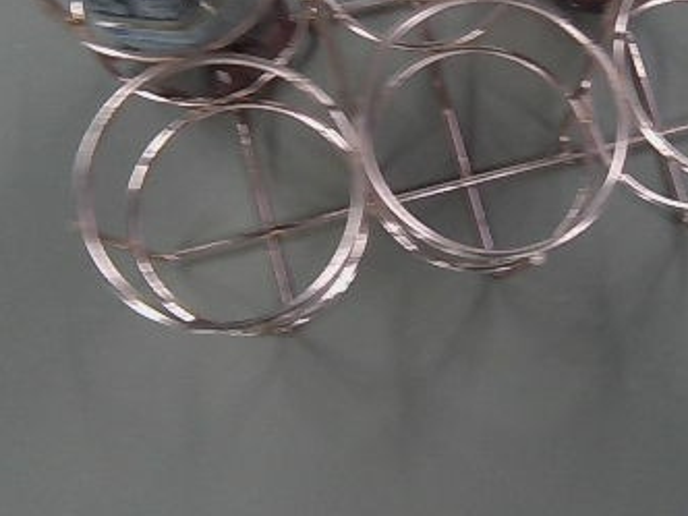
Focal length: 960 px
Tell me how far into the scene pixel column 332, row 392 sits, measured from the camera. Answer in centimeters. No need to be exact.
Pixel column 332, row 392 sits about 41 centimeters away.

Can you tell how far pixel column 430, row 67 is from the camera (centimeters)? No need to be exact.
That's 42 centimeters.

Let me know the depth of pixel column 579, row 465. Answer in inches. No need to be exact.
That's 16 inches.

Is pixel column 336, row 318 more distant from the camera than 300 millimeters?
Yes

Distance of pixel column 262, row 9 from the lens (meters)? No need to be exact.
The depth is 0.32 meters.

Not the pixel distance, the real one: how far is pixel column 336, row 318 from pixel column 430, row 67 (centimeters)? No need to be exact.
Around 12 centimeters, point to point.

